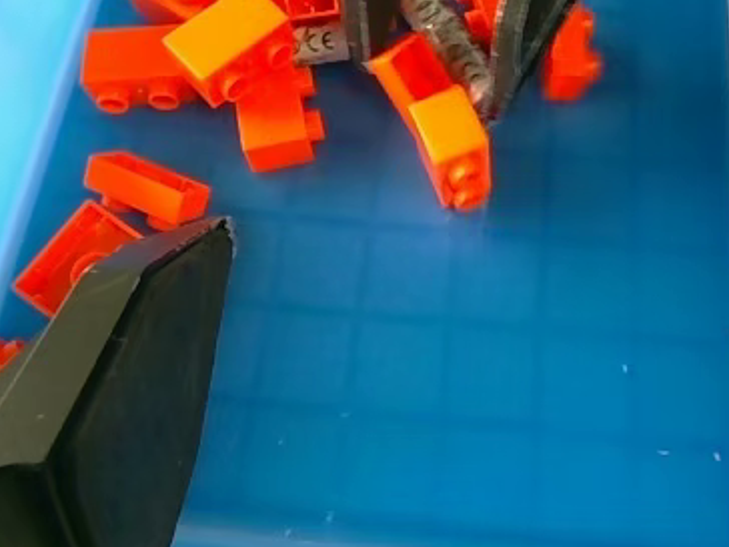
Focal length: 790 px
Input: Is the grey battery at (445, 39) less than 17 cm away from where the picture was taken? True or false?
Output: False.
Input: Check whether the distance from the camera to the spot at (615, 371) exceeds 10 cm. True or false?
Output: True.
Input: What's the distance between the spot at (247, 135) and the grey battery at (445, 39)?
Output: 6.0 cm.
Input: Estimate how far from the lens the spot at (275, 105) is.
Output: 21.5 cm.
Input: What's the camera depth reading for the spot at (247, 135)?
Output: 21.3 cm.
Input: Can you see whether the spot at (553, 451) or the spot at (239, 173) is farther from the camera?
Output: The spot at (239, 173).
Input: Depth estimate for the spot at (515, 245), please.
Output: 21.0 cm.
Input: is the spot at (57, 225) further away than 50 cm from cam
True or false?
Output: False.
